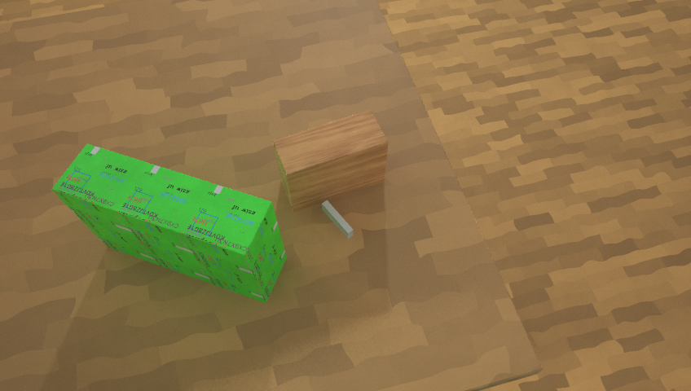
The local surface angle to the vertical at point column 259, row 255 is 0°.
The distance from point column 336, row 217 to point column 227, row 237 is 20.5cm.
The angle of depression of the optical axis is 59°.
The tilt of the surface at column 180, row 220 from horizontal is 0°.
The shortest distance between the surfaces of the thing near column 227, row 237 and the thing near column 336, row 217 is 8.5cm.
